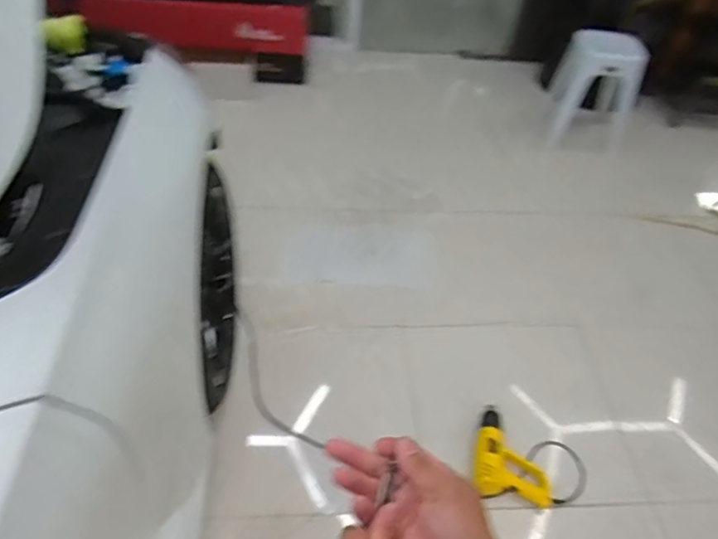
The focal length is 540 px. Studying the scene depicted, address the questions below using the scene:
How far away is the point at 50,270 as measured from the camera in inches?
26.81

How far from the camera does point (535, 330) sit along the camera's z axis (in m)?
2.014

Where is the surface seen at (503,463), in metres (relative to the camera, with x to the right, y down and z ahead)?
(0.381, 0.512, 1.427)

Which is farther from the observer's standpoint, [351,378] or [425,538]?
[351,378]

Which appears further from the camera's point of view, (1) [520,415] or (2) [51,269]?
(1) [520,415]

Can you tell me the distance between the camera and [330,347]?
1717 millimetres

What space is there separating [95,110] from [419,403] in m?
1.158

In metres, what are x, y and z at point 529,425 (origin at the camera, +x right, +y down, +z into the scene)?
(0.522, 0.479, 1.660)

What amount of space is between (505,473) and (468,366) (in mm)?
377

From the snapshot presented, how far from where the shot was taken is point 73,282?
701mm

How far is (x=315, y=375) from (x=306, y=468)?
35.2 cm

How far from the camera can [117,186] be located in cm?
84.7

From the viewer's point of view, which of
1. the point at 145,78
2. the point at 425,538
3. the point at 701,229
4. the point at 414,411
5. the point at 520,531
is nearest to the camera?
the point at 425,538

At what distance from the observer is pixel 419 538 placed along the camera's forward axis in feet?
1.206

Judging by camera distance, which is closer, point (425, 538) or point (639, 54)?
point (425, 538)

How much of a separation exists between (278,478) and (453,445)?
0.525 meters

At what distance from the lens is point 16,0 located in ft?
2.060

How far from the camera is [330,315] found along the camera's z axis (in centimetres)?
182.2

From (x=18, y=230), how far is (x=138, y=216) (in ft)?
0.550

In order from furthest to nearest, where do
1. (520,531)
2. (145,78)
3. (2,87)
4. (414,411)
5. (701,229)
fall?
1. (701,229)
2. (414,411)
3. (520,531)
4. (145,78)
5. (2,87)

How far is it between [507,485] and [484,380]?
0.367 metres

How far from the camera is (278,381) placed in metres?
1.770

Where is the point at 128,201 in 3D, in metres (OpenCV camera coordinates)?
(-0.365, -0.107, 0.858)
